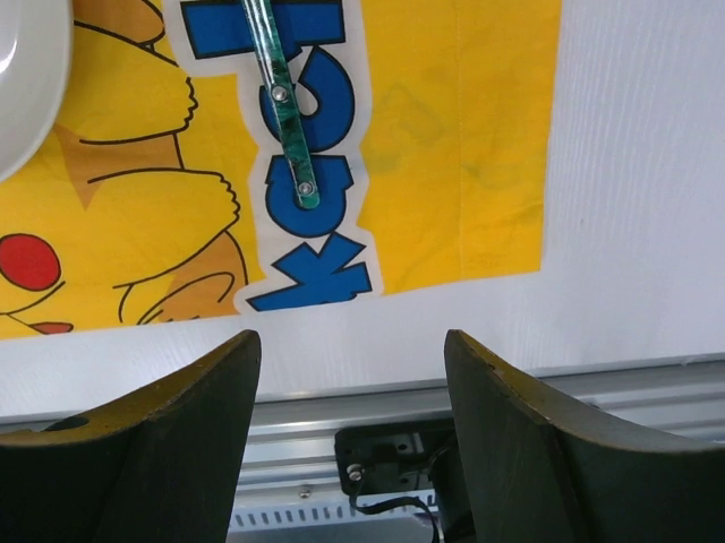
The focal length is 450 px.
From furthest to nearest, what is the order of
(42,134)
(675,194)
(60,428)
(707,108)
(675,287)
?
1. (675,287)
2. (675,194)
3. (707,108)
4. (42,134)
5. (60,428)

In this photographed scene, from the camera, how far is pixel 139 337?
0.896 feet

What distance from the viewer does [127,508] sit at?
6.4cm

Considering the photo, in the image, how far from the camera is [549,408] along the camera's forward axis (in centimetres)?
8.3

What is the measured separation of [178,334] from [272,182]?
118 mm

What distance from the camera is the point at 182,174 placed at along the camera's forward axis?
0.220m

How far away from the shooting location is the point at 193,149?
21.4cm

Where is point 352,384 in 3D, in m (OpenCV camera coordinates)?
(-0.006, 0.074, 0.303)

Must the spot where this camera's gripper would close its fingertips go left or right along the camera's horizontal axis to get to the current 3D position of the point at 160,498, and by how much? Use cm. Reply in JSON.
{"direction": "left", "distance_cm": 3.0}

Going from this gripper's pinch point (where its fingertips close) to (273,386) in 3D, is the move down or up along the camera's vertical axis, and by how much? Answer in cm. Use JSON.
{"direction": "down", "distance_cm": 5.5}

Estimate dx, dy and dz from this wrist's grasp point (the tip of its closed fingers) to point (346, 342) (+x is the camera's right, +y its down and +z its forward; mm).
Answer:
(-7, 22, 134)

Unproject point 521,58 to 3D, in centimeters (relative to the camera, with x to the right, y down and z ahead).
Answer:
(7.3, -9.9, 20.1)

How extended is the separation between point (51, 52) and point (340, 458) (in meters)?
0.299

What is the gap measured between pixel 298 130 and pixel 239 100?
3.0cm

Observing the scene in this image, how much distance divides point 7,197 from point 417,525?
39.0 centimetres

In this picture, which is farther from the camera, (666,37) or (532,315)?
(532,315)

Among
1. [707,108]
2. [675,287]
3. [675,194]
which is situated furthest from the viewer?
[675,287]

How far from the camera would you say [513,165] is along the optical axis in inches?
8.93

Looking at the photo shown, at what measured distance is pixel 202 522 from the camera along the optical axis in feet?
0.307

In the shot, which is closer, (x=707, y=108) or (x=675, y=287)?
(x=707, y=108)

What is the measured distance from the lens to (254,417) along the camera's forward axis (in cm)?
31.9

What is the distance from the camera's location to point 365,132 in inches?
8.44

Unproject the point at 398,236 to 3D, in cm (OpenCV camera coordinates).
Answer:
(2.0, -2.1, 24.5)

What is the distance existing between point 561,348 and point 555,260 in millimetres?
71

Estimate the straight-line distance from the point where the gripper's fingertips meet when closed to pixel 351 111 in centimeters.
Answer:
11.5

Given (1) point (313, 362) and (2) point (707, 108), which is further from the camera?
(1) point (313, 362)

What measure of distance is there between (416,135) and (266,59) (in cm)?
7.7
